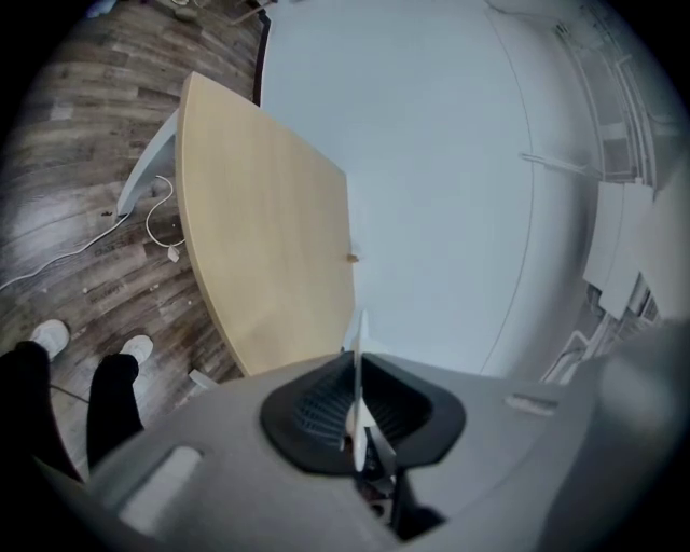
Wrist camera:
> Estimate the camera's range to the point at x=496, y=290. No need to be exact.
105 centimetres
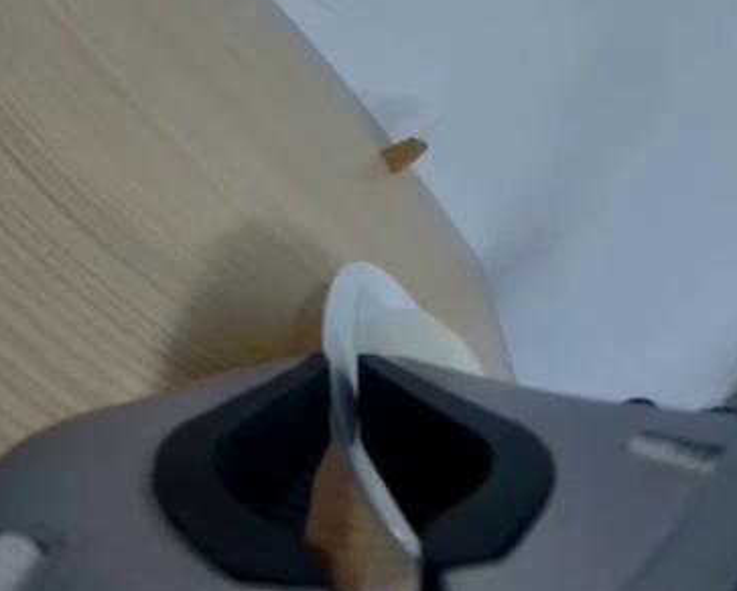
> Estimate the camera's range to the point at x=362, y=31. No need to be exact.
39 centimetres
